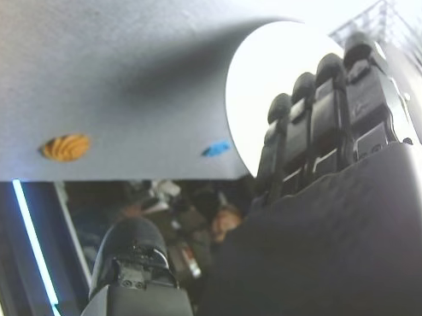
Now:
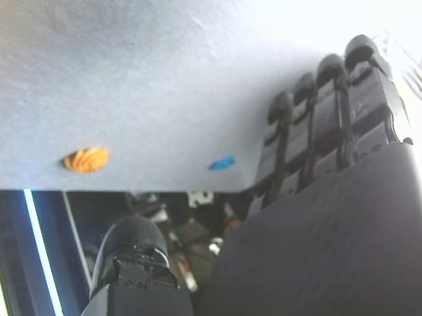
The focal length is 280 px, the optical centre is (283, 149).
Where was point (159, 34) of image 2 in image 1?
[127, 2]
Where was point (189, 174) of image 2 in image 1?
[182, 161]
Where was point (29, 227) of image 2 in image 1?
[20, 220]
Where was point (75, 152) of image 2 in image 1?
[53, 139]
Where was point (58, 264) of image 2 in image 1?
[52, 256]
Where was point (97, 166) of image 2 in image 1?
[79, 154]
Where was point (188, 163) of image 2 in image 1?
[179, 150]
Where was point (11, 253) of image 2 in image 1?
[3, 246]
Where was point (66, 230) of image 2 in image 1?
[59, 221]
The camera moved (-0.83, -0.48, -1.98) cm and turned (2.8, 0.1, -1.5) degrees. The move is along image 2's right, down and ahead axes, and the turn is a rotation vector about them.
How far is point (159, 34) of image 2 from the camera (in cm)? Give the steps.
Same point in image 1: (127, 2)
Lens distortion: small
With the camera's turn undone = (127, 2) rotated by (-2.8, -0.1, 1.5) degrees = (134, 15)
Shift in x = 134 - 159 = -25 px
Pixels from centre = 134 - 283 = -149 px
Depth = (focal length × move right - pixels from centre × move ahead) / shift = (280 × (-0.83) - (-149) × (-1.98)) / (-25) = (-232.4 - 295.02) / (-25) = -527.42 / (-25) = 21.1 cm
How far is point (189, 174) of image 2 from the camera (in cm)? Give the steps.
Same point in image 1: (182, 161)
Lens distortion: small
With the camera's turn undone = (182, 161) rotated by (-2.8, -0.1, 1.5) degrees = (181, 172)
Shift in x = 181 - 189 = -8 px, too small to triangulate
Estimated depth ≈ 54.5 cm
